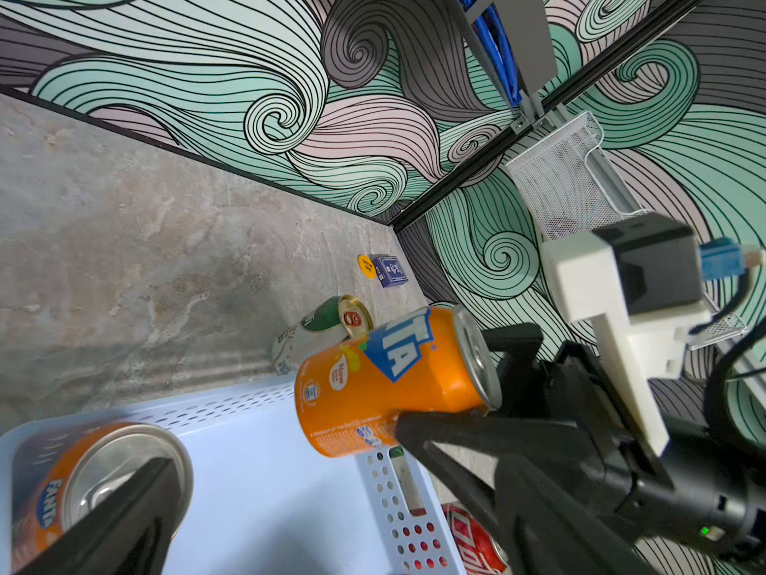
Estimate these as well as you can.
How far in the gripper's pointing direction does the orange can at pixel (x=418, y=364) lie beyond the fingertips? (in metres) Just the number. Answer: 0.068
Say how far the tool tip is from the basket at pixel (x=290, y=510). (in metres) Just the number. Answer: 0.273
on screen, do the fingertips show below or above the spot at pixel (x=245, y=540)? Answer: above
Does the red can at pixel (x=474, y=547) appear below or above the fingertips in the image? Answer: below
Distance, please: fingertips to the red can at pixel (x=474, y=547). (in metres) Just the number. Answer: 0.344
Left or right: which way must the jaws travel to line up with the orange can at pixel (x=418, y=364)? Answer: right
